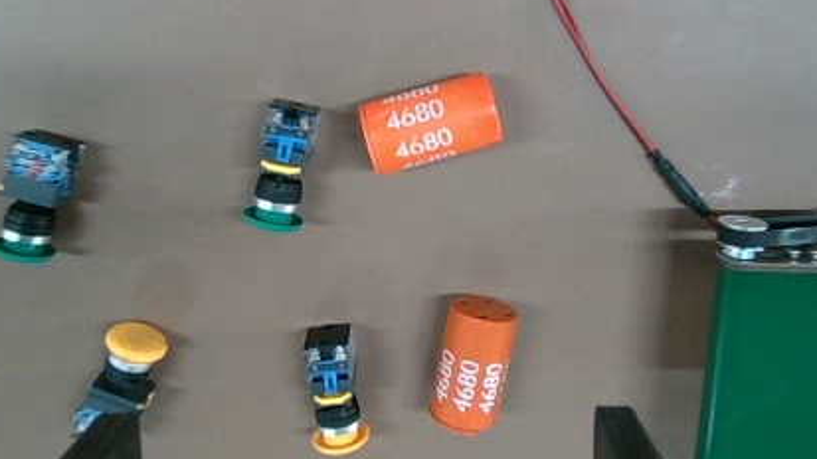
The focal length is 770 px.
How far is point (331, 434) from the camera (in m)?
0.503
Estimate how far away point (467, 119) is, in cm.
45.9
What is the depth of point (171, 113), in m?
0.489
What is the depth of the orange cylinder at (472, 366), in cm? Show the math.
Physical span ~ 8.8 cm
Opposite edges: (459, 432), (487, 296)
Apparent span = sqrt((487 - 459)**2 + (432 - 296)**2) = 139 px
Depth = focal length * physical span / apparent span = 770 * 8.8 / 139 = 48.7 cm
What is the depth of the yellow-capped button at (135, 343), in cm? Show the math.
Physical span ~ 3.8 cm
Opposite edges: (105, 343), (167, 343)
Apparent span = 167 - 105 = 62 px
Depth = focal length * physical span / apparent span = 770 * 3.8 / 62 = 47.2 cm
